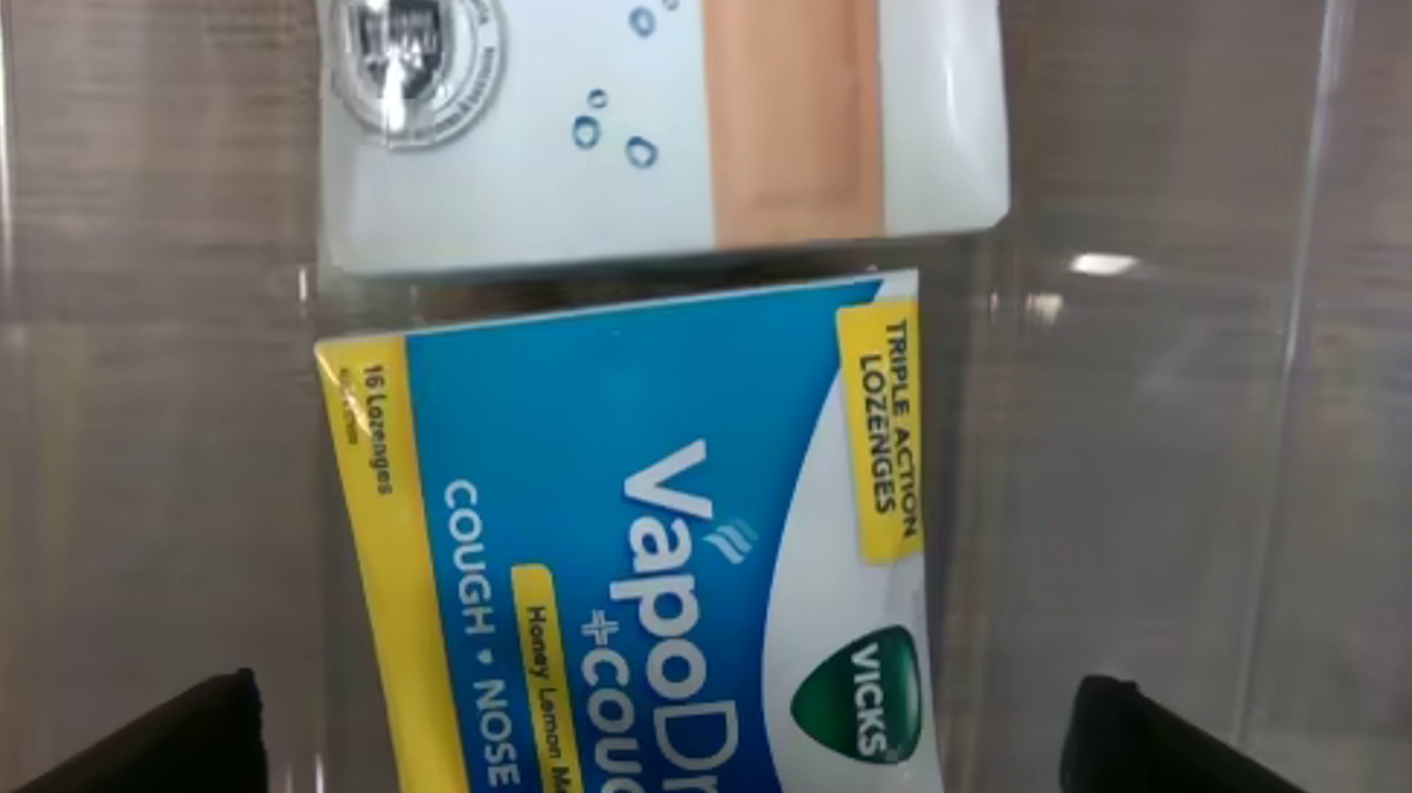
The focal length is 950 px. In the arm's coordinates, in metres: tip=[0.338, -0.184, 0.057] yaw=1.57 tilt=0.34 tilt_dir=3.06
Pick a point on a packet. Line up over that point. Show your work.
Packet: at (631, 472)
Spot straight below the gripper: (656, 633)
Error right in the picture ~ -0.003 m
Error up in the picture ~ 0.021 m
Picture right, in the arm's axes = (cos(yaw), sin(yaw)) = (cos(1.57), sin(1.57)) = (0.001, 1.000)
Picture up, in the arm's axes = (-sin(yaw), cos(yaw)) = (-1.000, 0.001)
Move = error right * picture right + error up * picture up = -0.003 * (0.001, 1.000) + 0.021 * (-1.000, 0.001) = (-0.021, -0.003) m
Target = tip + move = (0.338, -0.184) + (-0.021, -0.003) = (0.317, -0.187) m
Distance to move = sqrt((-0.021)**2 + (-0.003)**2) = 0.021 m
Lined up already (within 0.02 m)? 0.021 >= 0.02, so no
